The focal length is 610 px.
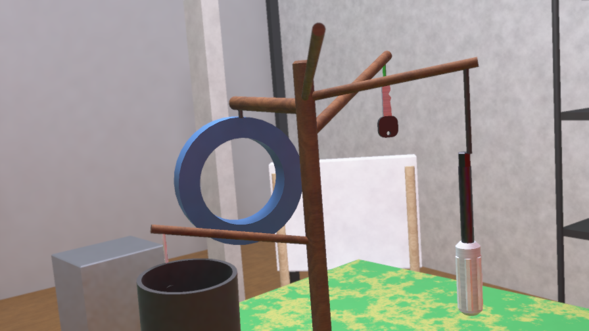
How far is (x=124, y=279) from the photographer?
2.077 metres

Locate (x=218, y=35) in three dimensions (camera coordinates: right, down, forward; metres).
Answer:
(-0.325, -0.555, 2.593)

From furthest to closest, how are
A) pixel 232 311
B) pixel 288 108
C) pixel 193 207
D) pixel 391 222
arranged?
pixel 391 222, pixel 193 207, pixel 288 108, pixel 232 311

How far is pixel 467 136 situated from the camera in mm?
417

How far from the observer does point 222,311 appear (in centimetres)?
38.0

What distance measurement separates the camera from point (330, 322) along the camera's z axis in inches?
18.34

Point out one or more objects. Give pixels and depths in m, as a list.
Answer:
- screwdriver [467,246]: 0.424 m
- key [387,117]: 0.559 m

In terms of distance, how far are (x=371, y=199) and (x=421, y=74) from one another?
52.04 inches

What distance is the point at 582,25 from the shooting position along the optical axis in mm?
2505

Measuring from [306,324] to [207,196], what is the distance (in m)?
1.925

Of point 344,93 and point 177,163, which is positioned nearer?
point 344,93

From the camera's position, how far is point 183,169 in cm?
50.7

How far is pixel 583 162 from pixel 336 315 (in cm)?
210.4

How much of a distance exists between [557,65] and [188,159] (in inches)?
37.19

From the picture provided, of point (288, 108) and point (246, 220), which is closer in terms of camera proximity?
point (288, 108)

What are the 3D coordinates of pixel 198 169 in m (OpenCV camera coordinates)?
(-0.081, 0.004, 0.511)

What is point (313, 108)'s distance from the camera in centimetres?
44.4

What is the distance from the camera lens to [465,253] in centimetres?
42.4
